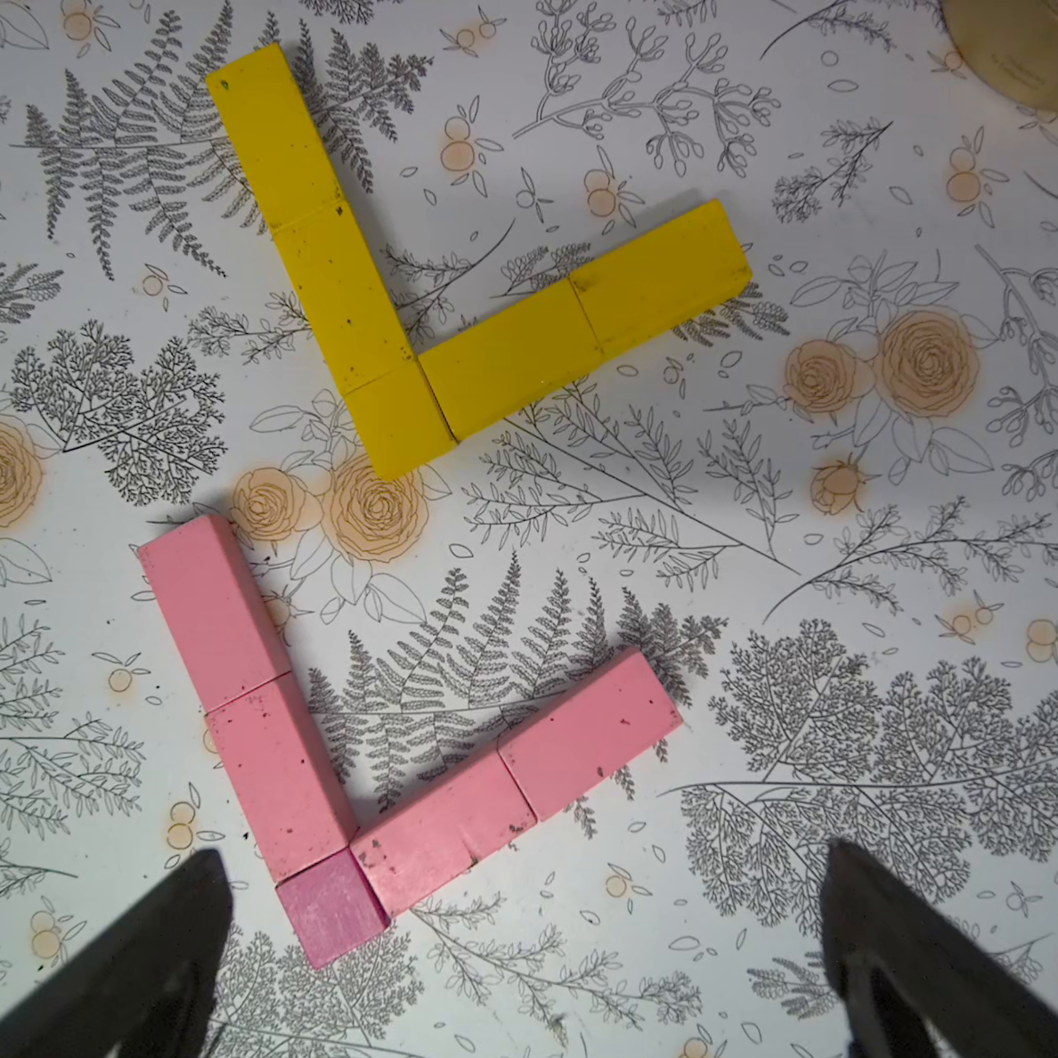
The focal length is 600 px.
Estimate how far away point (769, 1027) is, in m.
0.224
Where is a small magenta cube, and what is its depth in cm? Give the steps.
Position in the image: (329, 899)
Opposite edges: (309, 867), (353, 948)
Apparent size = √((353 - 309)² + (948 - 867)²) = 92 px
True size ≈ 3.1 cm
Depth = focal length × true size / apparent size = 600 × 3.1 / 92 = 20.2 cm
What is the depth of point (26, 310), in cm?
23.3
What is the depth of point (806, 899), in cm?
22.6
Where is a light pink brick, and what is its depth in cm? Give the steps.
Position in the image: (193, 562)
Opposite edges: (177, 529), (250, 690)
Apparent size = √((250 - 177)² + (690 - 529)²) = 177 px
True size ≈ 6.0 cm
Depth = focal length × true size / apparent size = 600 × 6.0 / 177 = 20.3 cm
